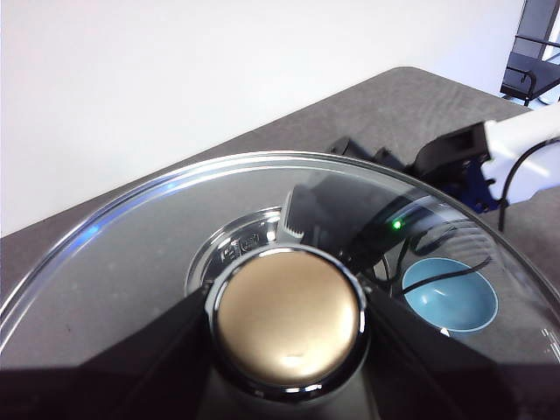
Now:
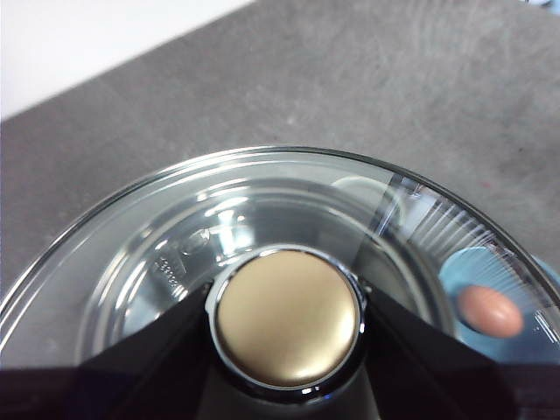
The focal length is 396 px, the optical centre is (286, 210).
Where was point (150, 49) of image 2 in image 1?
[231, 140]
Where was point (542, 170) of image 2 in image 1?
[508, 221]
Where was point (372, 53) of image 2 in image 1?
[387, 141]
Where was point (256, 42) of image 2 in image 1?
[304, 135]
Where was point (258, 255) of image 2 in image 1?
moved
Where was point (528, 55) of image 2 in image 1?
hidden
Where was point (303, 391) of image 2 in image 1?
moved
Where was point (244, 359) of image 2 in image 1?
moved
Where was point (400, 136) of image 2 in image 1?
hidden
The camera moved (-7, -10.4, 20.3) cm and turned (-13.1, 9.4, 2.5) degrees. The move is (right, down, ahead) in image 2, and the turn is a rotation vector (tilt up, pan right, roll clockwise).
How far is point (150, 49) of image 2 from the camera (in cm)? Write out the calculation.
In image 1: (231, 140)
Lens distortion: small
Without the rotation = (231, 140) rotated by (13.1, -9.4, -2.5) degrees = (150, 40)
Parallax in y = 40 - 49 = -9 px, too small to triangulate
Depth ≈ 66.7 cm
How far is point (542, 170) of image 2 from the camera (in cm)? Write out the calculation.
In image 1: (508, 221)
Lens distortion: small
Without the rotation = (508, 221) rotated by (13.1, -9.4, -2.5) degrees = (431, 124)
Parallax in x = 431 - 542 = -111 px
Pixels from centre = 431 - 286 = 145 px
Depth = (focal length * move right - pixels from centre * move ahead) / parallax = (396 * (-7) - 145 * 20.3) / (-111) = (-2772 - 2943.5) / (-111) = -5715.5 / (-111) = 51.5 cm
